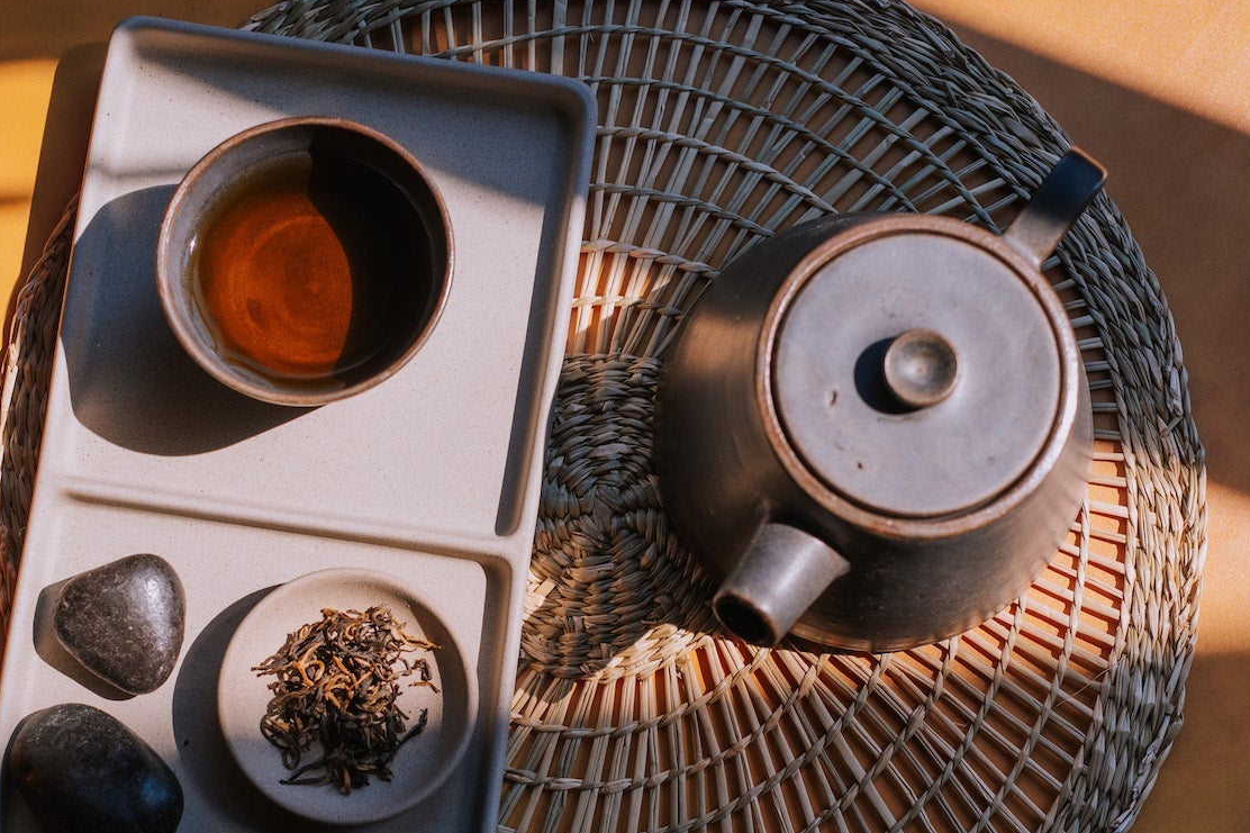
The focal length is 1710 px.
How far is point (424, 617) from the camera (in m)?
0.520
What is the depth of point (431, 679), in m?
0.520
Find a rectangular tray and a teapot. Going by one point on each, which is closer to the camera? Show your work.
Rectangular tray: at (295, 505), depth ≈ 52.5 cm
Teapot: at (879, 424), depth ≈ 42.5 cm
Comparison: 42.5 < 52.5
Closer: teapot
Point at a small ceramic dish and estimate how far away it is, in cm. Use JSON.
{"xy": [414, 698], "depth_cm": 52.1}
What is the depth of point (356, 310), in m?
0.519
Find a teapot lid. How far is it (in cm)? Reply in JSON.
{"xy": [920, 368], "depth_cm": 41.7}
